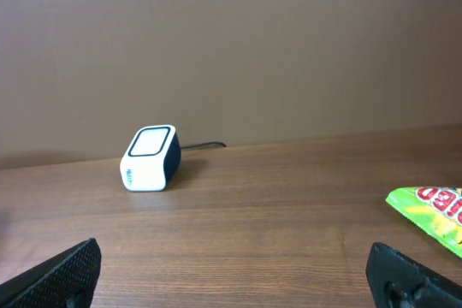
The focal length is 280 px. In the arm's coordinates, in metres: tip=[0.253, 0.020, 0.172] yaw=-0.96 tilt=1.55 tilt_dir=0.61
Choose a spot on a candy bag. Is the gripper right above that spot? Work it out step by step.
Candy bag: pixel (461, 215)
Going straight down, the gripper lands: below the picture
Error right in the picture ≈ 0.224 m
Error up in the picture ≈ 0.169 m
Picture right, in the arm's axes = (cos(yaw), sin(yaw)) = (cos(-0.96), sin(-0.96)) = (0.574, -0.819)
Picture up, in the arm's axes = (-sin(yaw), cos(yaw)) = (0.819, 0.574)
Move = error right · picture right + error up · picture up = 0.224 · (0.574, -0.819) + 0.169 · (0.819, 0.574) = (0.267, -0.086) m
New position = tip + move = (0.253, 0.020) + (0.267, -0.086) = (0.520, -0.066) m
Distance to move = √(0.267² + (-0.086)²) = 0.281 m
Lined up (within 0.02 m)? 0.281 ≥ 0.02, so no
